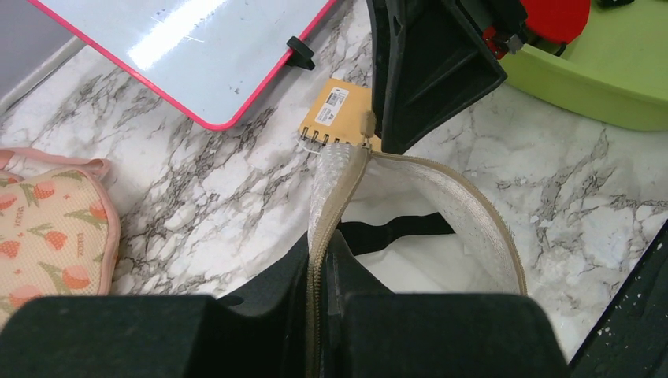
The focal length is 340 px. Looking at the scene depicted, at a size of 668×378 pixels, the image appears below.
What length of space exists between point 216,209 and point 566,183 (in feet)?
1.161

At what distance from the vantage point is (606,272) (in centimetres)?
28.9

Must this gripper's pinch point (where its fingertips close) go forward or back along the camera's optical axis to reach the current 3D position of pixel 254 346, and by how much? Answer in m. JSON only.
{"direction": "back", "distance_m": 0.104}

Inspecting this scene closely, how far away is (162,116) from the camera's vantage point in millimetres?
430

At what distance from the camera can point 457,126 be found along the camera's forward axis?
1.173 ft

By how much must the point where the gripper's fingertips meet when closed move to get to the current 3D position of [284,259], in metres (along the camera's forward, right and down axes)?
(-0.044, -0.009, 0.002)

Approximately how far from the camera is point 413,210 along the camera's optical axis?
0.235 meters

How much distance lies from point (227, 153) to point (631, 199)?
40.7 cm

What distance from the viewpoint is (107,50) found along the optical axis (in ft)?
1.108

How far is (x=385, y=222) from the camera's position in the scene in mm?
242

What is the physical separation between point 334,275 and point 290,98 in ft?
1.136

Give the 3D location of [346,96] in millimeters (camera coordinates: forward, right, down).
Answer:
(382, 10, -109)

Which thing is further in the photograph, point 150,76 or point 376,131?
point 150,76

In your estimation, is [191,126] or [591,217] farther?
[191,126]

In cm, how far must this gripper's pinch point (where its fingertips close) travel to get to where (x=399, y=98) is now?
9.6

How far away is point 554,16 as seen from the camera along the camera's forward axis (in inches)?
13.10

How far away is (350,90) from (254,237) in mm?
193

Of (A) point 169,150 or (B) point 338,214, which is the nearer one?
(B) point 338,214

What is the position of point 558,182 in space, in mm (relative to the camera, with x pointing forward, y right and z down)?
(321, 210, -11)

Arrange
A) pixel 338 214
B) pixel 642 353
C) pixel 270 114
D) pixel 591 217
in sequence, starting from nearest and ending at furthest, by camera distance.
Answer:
pixel 338 214 → pixel 642 353 → pixel 591 217 → pixel 270 114

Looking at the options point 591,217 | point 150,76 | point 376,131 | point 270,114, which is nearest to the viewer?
point 376,131

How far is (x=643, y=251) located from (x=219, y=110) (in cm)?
41.7

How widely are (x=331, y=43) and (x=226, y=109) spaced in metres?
0.159

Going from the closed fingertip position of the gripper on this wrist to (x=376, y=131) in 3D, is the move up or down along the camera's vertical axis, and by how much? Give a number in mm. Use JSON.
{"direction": "up", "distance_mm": 61}

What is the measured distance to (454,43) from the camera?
179 millimetres

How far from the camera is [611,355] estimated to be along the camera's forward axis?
26.9 centimetres

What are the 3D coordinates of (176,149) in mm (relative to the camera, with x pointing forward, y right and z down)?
(409, -193, -53)
